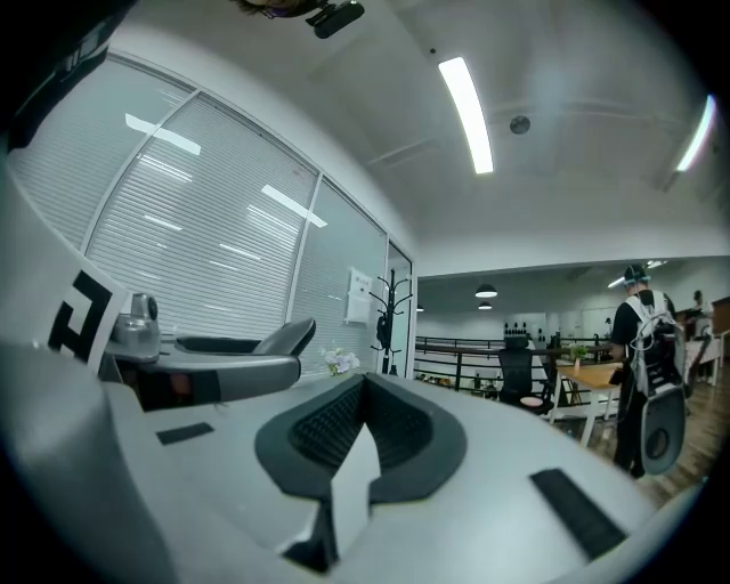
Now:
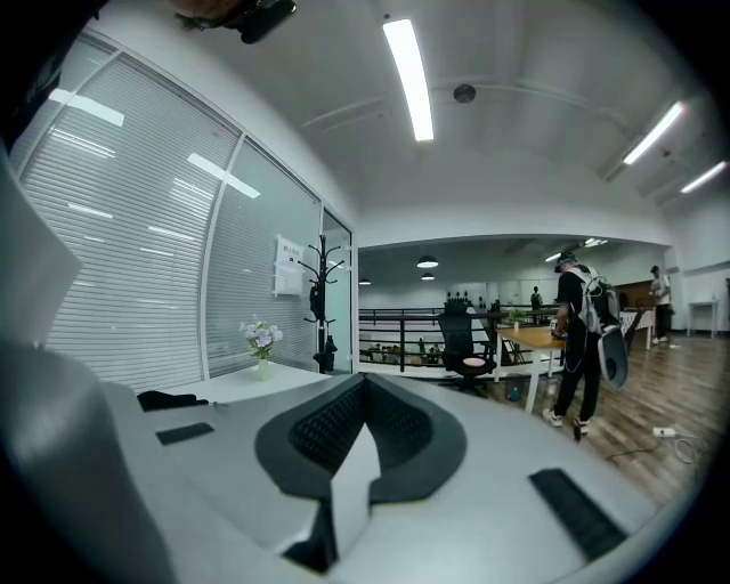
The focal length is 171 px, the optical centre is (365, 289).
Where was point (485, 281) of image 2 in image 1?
[544, 311]
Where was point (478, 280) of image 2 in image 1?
[537, 309]
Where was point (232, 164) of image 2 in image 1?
[313, 203]
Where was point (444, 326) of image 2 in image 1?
[503, 362]
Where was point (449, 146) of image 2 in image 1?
[505, 173]
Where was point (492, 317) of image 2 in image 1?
[552, 354]
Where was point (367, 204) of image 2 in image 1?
[428, 235]
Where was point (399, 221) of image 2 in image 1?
[459, 252]
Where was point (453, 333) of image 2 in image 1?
[512, 370]
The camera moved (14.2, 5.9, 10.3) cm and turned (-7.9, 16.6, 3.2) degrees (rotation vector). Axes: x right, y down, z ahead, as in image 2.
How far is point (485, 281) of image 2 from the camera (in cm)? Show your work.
In image 1: (544, 311)
Lens distortion: too large to triangulate
Estimated depth ≈ 427.5 cm
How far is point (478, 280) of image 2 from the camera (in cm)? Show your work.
In image 1: (537, 309)
Lens distortion: too large to triangulate
Estimated depth ≈ 434.7 cm
